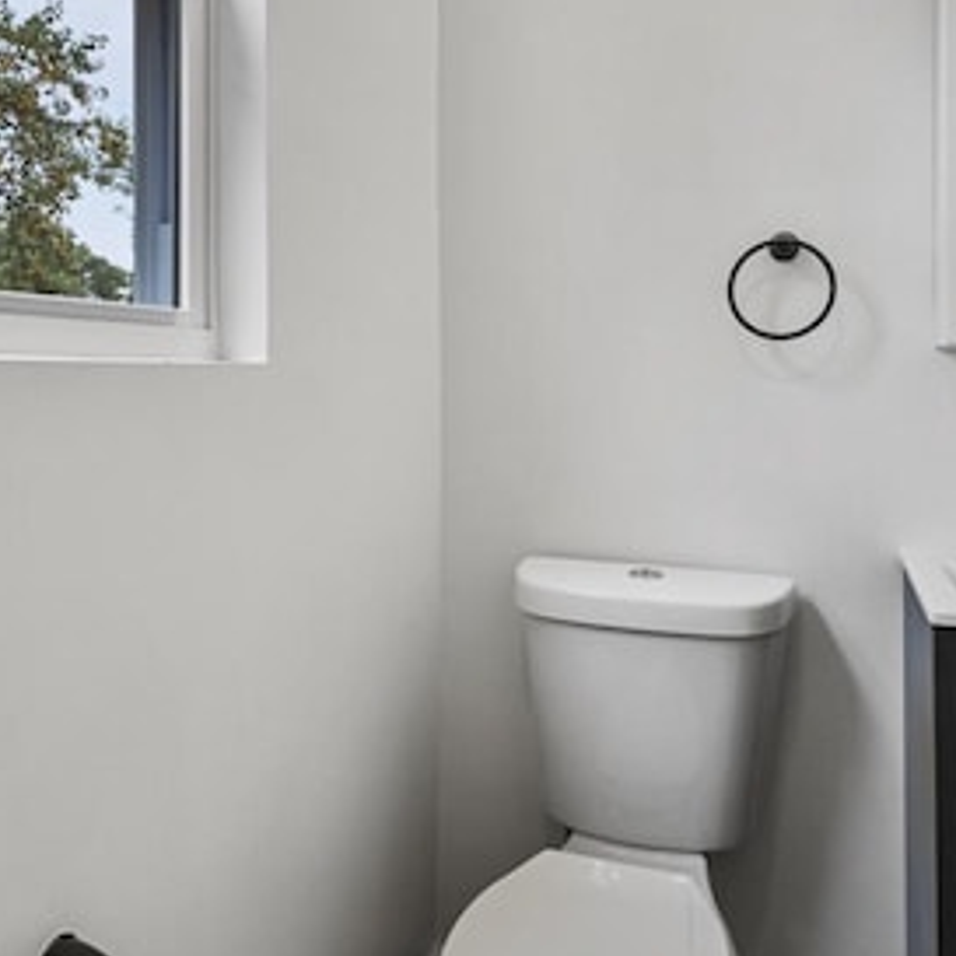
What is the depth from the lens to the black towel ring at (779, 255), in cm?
168.6
